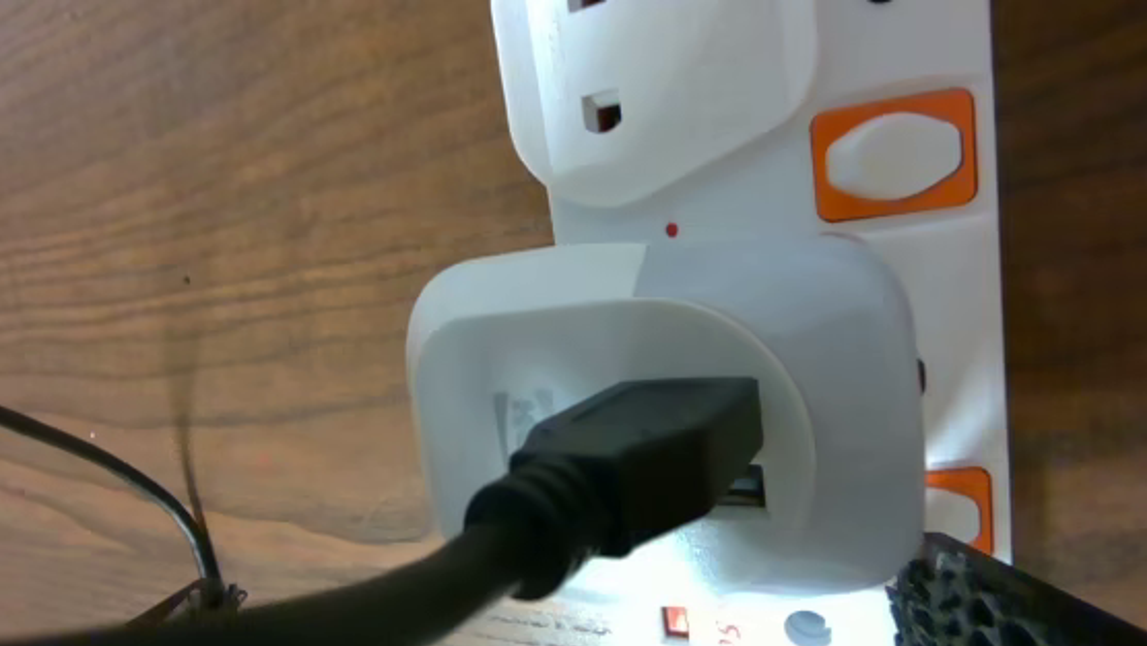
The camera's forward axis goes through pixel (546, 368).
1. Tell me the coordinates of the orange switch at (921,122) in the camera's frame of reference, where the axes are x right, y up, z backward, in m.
(0.050, 0.033, -0.089)
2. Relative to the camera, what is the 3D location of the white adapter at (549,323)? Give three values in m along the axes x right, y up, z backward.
(0.000, 0.005, -0.080)
